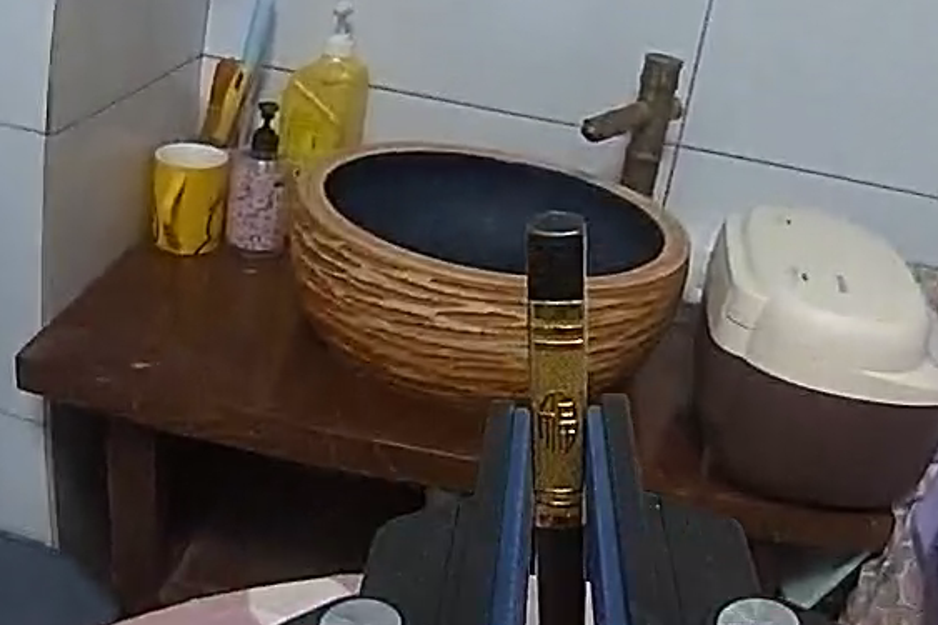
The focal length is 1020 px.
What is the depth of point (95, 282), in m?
0.961
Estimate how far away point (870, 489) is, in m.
0.816
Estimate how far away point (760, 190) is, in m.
1.243
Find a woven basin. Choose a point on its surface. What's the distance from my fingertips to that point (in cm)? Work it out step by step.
Where the fingertips would meet: pixel (556, 434), depth: about 13.1 cm
Woven basin: pixel (394, 295), depth: about 82.8 cm
Ahead = object depth - fingertip depth = 82.8 - 13.1 = 69.7 cm
Right of the fingertips: about -13.5 cm
Down from the fingertips: about 7.0 cm
Distance = sqrt(ahead^2 + right^2 + down^2) = sqrt(69.7^2 + (-13.5)^2 + 7.0^2) = 71.3 cm
